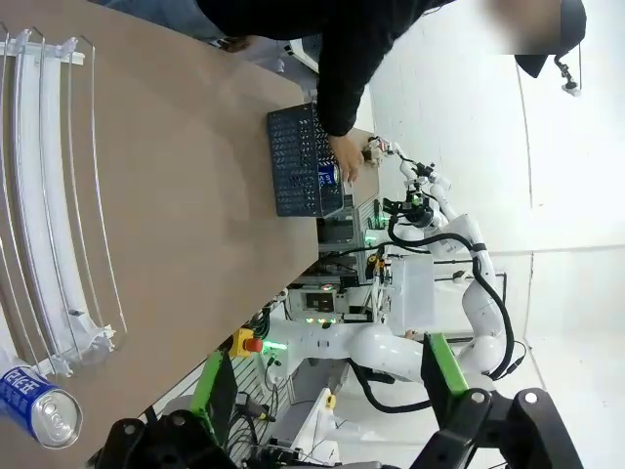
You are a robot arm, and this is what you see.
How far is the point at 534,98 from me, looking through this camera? approximately 3.51 m
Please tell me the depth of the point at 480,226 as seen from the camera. approximately 4.07 m
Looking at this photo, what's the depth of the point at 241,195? approximately 0.75 m
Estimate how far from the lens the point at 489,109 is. approximately 3.77 m
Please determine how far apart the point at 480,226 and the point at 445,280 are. approximately 0.83 m
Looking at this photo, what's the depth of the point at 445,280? approximately 4.01 m
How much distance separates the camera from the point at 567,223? approximately 3.61 m
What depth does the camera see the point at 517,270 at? approximately 3.95 m
